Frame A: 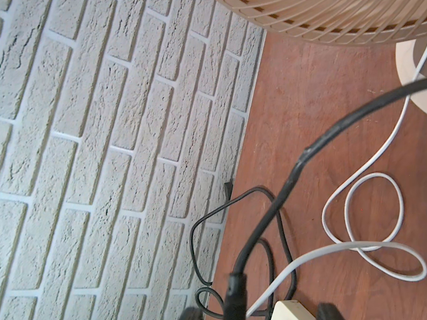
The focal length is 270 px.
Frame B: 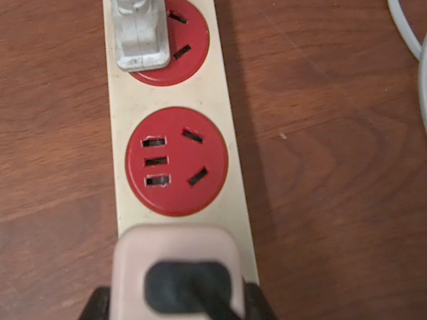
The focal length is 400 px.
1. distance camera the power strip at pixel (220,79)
5.9 inches
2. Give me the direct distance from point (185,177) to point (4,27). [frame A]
14.2 inches
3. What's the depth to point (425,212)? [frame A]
8.2 inches
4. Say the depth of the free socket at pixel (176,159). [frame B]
5.6 inches
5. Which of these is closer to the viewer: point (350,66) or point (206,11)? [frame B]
point (206,11)
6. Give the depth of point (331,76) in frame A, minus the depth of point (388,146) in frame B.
7.2 inches
